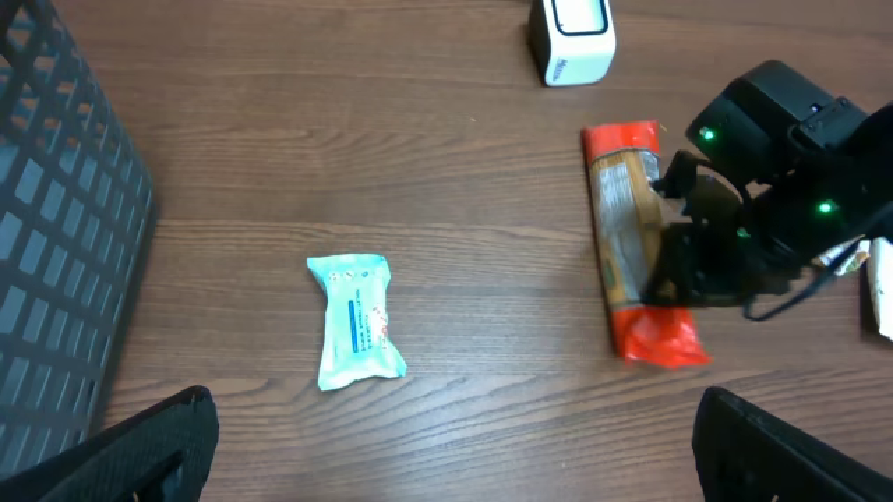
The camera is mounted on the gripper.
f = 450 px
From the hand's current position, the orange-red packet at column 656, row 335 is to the right.
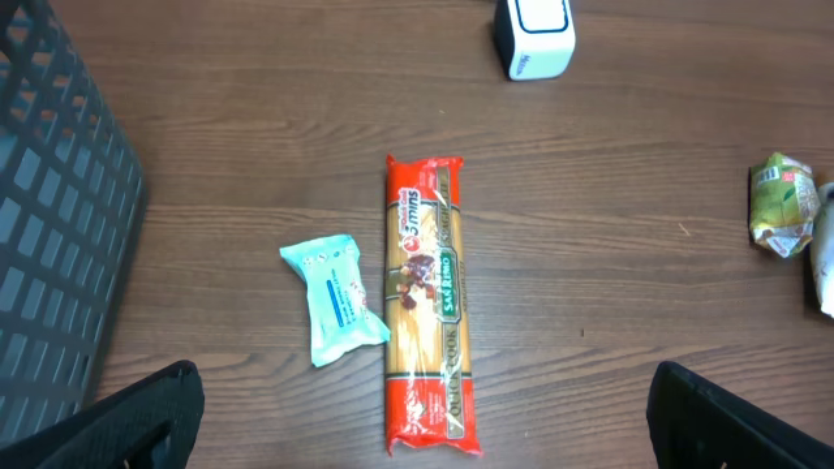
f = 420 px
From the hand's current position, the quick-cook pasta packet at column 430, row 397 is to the right.
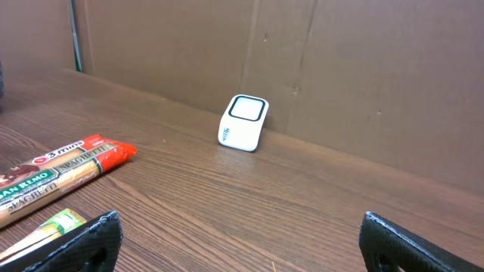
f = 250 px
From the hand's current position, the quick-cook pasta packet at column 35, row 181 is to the left.
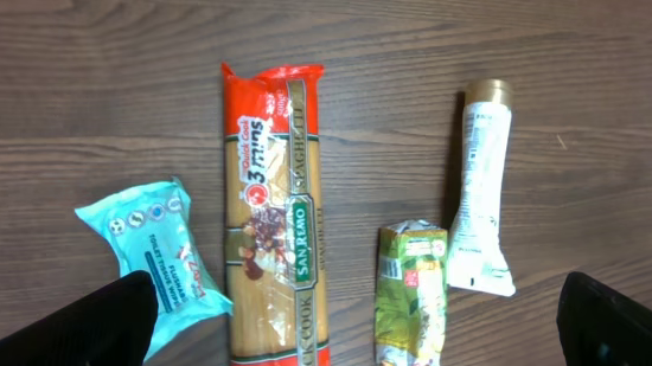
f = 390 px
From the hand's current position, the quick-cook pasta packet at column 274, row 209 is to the left.
